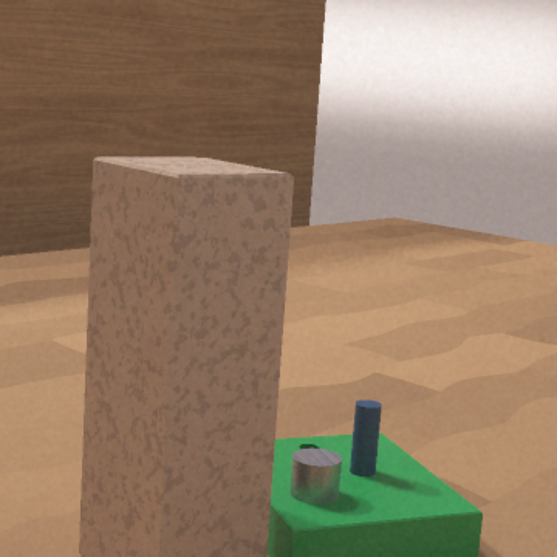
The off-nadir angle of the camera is 79°.
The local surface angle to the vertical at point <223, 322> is 0°.
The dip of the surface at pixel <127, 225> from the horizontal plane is 90°.
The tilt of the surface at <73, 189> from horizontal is 90°.
